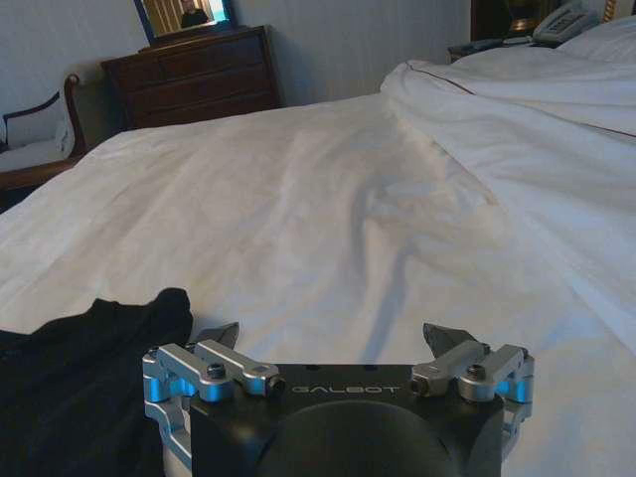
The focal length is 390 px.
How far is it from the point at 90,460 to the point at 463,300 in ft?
1.237

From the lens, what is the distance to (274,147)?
97.1cm

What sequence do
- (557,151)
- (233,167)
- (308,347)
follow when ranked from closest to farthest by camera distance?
(308,347) → (557,151) → (233,167)

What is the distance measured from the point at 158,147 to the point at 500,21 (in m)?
2.756

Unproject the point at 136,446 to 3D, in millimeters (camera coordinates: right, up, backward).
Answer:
(-148, -172, -324)

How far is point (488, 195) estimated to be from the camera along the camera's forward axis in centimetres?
60.5

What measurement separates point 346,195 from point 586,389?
41.0 cm

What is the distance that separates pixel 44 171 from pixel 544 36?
2129 millimetres

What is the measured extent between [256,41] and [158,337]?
8.669 ft

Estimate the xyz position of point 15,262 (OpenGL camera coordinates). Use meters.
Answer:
(-0.526, -0.037, -0.681)

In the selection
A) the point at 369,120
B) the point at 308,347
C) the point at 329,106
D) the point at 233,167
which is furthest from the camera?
the point at 329,106

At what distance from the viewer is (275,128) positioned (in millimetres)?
1160

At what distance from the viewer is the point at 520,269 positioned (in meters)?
0.441

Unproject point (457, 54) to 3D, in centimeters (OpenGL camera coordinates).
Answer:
(69.5, 90.3, -185.7)

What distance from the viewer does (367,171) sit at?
0.703 m

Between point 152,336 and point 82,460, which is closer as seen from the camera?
point 82,460

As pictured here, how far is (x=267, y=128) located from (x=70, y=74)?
6.635 feet

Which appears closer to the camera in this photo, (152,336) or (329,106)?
(152,336)

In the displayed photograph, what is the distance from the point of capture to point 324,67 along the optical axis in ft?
10.356

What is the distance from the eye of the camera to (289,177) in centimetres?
75.7

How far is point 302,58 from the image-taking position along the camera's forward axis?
311.8cm

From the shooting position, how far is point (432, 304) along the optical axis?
1.376ft

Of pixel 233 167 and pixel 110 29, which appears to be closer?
pixel 233 167
